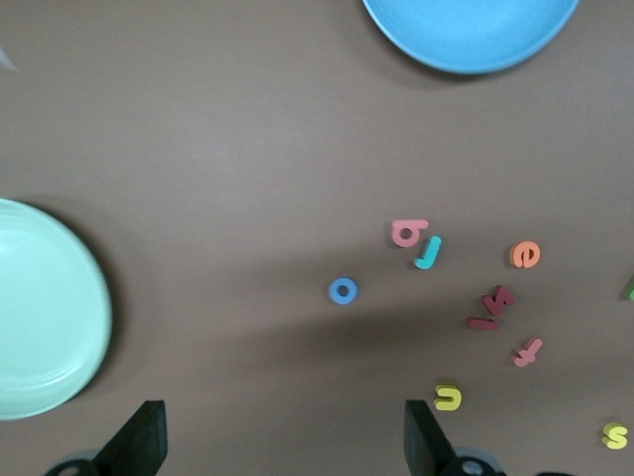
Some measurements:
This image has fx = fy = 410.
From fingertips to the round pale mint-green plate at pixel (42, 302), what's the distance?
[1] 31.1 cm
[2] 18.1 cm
[1] 31.1 cm

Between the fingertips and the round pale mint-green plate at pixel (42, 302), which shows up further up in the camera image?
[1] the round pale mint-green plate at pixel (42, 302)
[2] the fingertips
[1] the round pale mint-green plate at pixel (42, 302)

